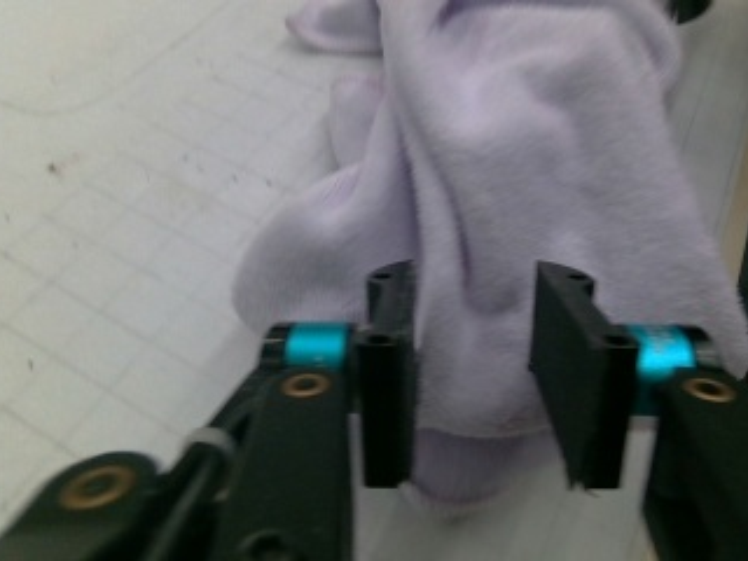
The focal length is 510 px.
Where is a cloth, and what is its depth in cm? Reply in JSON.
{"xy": [538, 176], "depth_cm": 13.1}
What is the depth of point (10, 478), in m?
0.149
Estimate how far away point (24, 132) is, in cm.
21.9
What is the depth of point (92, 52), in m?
0.248
